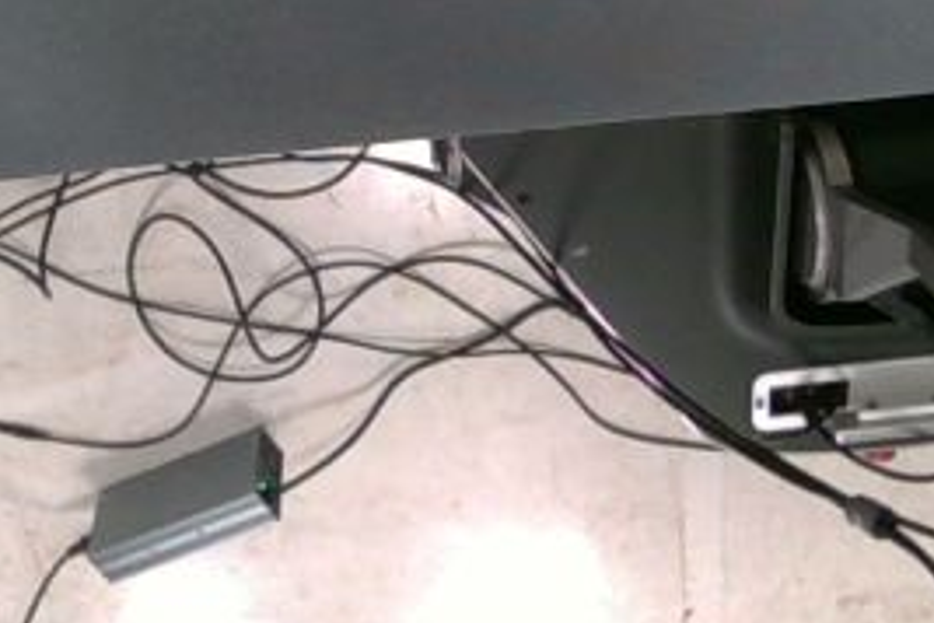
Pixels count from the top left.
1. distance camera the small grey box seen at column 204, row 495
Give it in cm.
149.2 cm
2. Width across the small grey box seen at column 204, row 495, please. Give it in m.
0.104 m
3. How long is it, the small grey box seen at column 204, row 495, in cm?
23.4 cm
